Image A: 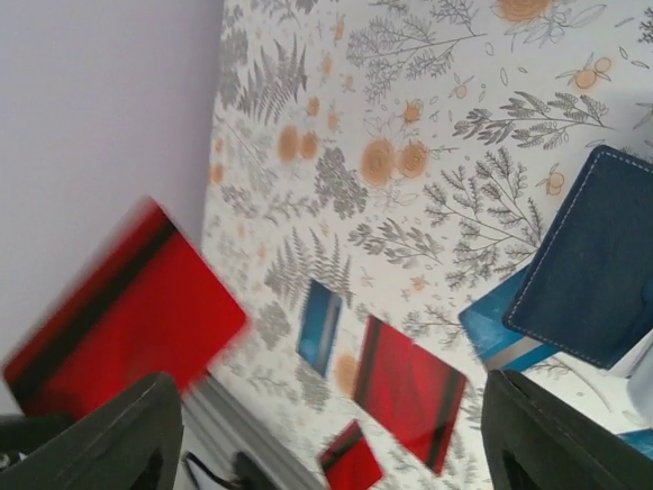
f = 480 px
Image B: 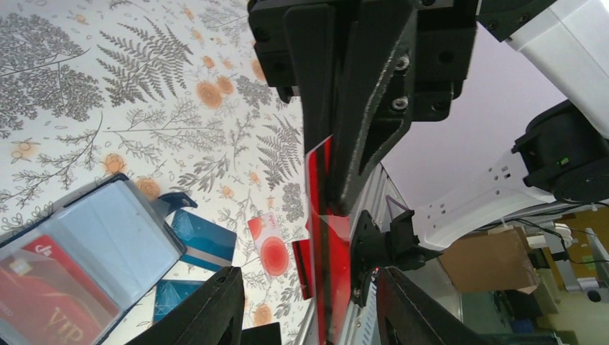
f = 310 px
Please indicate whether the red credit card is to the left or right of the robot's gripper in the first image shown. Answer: left
